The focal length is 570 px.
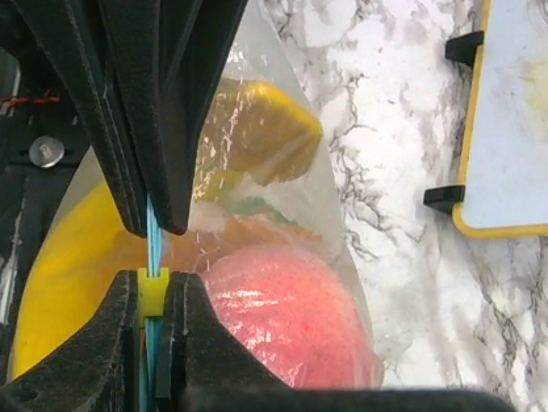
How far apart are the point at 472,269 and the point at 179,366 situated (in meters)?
0.401

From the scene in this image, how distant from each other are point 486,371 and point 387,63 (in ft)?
0.878

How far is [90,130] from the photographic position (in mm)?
132

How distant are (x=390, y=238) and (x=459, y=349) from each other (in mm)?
92

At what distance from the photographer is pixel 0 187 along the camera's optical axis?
17.49 inches

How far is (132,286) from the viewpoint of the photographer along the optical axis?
0.127 m

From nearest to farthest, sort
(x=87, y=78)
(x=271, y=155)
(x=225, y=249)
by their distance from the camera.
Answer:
(x=87, y=78)
(x=225, y=249)
(x=271, y=155)

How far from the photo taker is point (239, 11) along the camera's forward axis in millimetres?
164

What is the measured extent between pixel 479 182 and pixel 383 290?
0.105 metres

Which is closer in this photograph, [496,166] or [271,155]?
[271,155]

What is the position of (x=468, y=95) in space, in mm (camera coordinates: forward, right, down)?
(518, 163, -95)

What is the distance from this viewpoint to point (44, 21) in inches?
4.68

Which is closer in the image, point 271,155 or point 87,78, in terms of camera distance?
point 87,78

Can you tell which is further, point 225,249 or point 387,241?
point 387,241

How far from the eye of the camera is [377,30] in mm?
540

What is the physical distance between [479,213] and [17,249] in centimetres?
34.6

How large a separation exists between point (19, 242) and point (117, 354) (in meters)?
0.382

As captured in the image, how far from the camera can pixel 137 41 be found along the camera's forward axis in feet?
0.394

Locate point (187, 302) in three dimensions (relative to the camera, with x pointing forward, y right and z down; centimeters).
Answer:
(11.7, -1.8, 2.0)

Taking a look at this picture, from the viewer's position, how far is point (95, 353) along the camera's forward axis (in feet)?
0.287

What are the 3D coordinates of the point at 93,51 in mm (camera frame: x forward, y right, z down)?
(123, -40, -34)

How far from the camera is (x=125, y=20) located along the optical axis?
0.118 m

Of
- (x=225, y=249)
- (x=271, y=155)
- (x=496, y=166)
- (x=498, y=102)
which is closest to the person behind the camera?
(x=225, y=249)
